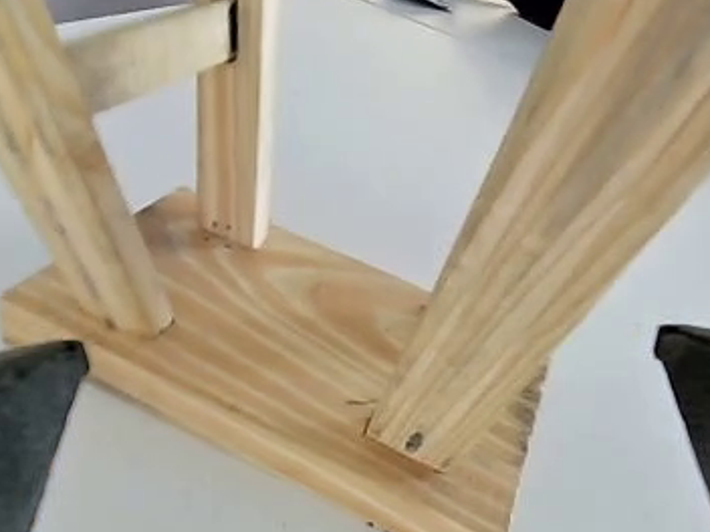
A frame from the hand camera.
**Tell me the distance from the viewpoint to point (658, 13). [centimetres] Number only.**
11.4

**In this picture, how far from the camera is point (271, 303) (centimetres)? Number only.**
28.4

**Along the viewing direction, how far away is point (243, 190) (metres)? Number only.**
0.296

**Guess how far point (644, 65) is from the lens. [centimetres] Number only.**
12.0

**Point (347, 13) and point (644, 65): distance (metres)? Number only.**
0.743

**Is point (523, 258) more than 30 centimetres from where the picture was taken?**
No.

